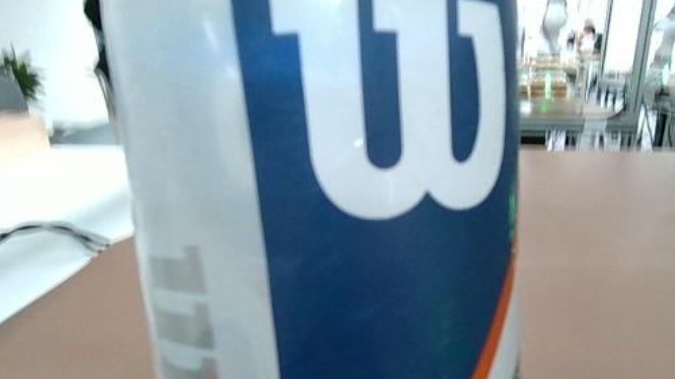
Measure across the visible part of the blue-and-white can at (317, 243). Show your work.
Physical size ≈ 6.0 cm
Edges: (136, 244), (514, 243)
Apparent size = √((514 − 136)² + (244 − 243)²) = 378 px
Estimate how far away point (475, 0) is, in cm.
7.2
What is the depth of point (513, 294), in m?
0.088
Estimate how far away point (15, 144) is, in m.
1.234
